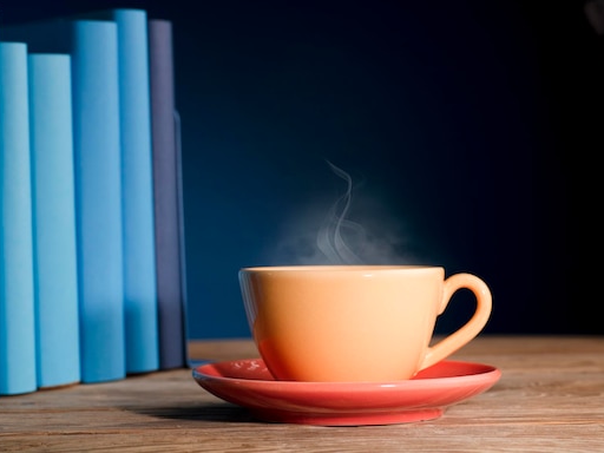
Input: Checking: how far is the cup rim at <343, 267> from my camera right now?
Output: Around 72.5cm
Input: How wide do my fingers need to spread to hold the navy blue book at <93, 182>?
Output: Around 2.7cm
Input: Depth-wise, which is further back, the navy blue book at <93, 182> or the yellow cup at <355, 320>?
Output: The navy blue book
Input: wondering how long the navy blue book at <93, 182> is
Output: Around 22.3cm
